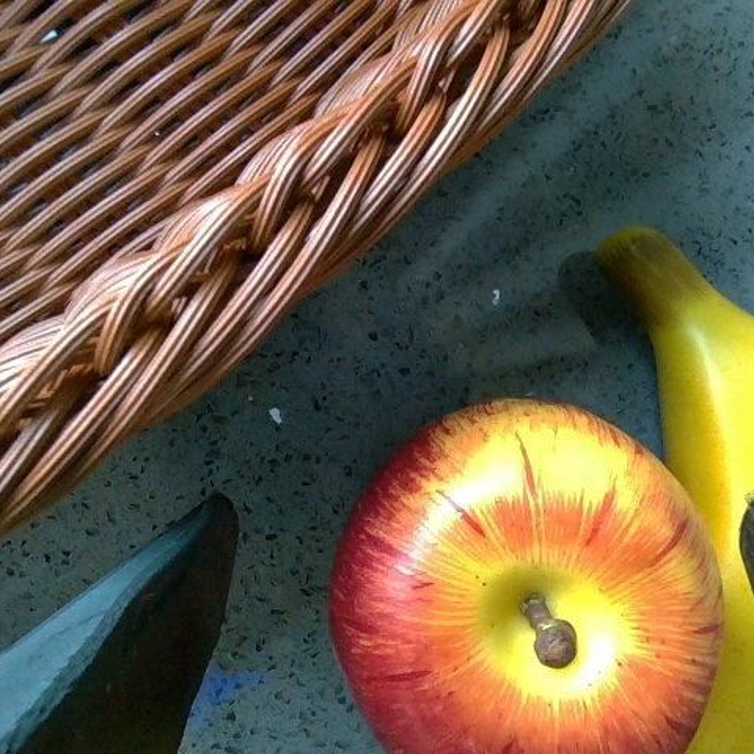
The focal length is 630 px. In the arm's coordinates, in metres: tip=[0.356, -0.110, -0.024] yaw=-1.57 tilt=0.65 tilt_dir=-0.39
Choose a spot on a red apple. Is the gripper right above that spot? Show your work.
Red apple: at (520, 514)
Spot straight below the gripper: (482, 516)
Error right in the picture ≈ 0.005 m
Error up in the picture ≈ 0.001 m
Picture right, in the arm's axes = (cos(yaw), sin(yaw)) = (cos(-1.57), sin(-1.57)) = (0.001, -1.000)
Picture up, in the arm's axes = (-sin(yaw), cos(yaw)) = (1.000, 0.001)
Move = error right × picture right + error up × picture up = 0.005 × (0.001, -1.000) + 0.001 × (1.000, 0.001) = (0.001, -0.005) m
New position = tip + move = (0.356, -0.110) + (0.001, -0.005) = (0.357, -0.115) m
Length of the move = √(0.001² + (-0.005)²) = 0.005 m
Lined up (within 0.02 m)? 0.005 < 0.02, so yes
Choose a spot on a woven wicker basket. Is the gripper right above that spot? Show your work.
Woven wicker basket: at (154, 172)
Spot straight below the gripper: (482, 516)
Error right in the picture ≈ -0.058 m
Error up in the picture ≈ 0.068 m
Picture right, in the arm's axes = (cos(yaw), sin(yaw)) = (cos(-1.57), sin(-1.57)) = (0.001, -1.000)
Picture up, in the arm's axes = (-sin(yaw), cos(yaw)) = (1.000, 0.001)
Move = error right × picture right + error up × picture up = -0.058 × (0.001, -1.000) + 0.068 × (1.000, 0.001) = (0.068, 0.058) m
New position = tip + move = (0.356, -0.110) + (0.068, 0.058) = (0.424, -0.052) m
Length of the move = √(0.068² + 0.058²) = 0.089 m
Lined up (within 0.02 m)? 0.089 ≥ 0.02, so no
